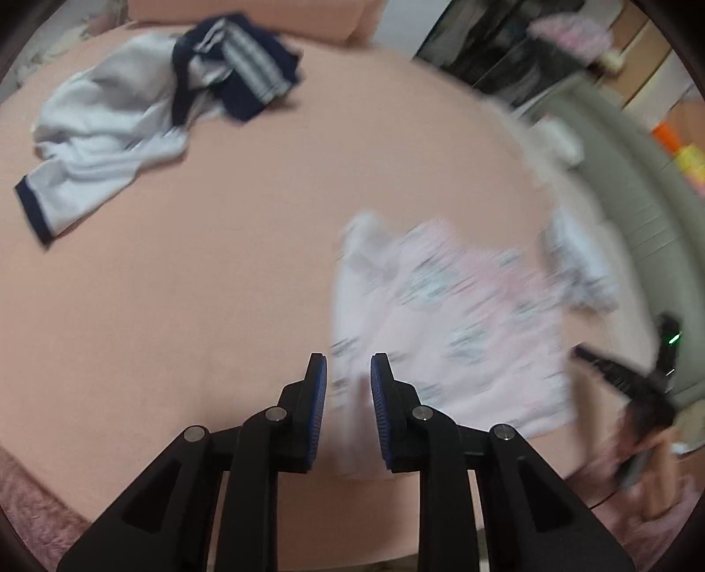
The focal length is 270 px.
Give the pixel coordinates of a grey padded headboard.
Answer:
(638,175)

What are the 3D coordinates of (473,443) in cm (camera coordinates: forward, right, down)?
(6.6, 3.8, 4.6)

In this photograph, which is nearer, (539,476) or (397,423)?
(539,476)

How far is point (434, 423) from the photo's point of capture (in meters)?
0.071

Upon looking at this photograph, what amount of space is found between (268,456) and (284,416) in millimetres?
16

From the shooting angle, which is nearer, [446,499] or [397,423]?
[446,499]

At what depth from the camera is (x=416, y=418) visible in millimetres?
75

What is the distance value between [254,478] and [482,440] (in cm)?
6.6

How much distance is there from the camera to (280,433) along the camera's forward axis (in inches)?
2.74

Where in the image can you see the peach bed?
[176,308]

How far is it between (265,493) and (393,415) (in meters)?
0.047

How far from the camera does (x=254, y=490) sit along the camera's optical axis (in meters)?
0.046

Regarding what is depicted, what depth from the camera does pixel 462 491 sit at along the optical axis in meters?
0.045

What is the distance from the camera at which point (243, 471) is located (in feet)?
0.169

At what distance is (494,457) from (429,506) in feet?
0.090

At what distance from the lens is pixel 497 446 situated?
0.197 feet

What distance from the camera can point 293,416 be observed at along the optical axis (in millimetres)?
77

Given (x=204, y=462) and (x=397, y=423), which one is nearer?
(x=204, y=462)

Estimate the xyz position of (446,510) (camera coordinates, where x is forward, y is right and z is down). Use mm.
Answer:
(41, 21, 47)
